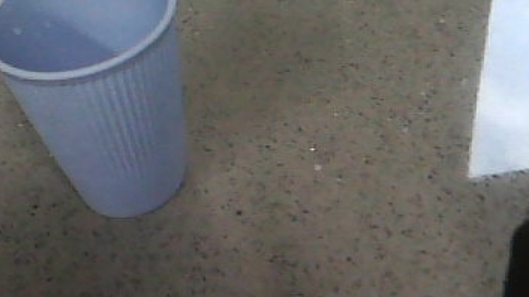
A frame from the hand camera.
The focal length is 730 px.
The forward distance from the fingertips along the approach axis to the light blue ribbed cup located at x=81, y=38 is 234 millimetres.
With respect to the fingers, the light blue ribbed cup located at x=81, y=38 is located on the left.
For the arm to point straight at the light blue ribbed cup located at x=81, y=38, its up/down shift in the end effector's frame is 33 millimetres down.
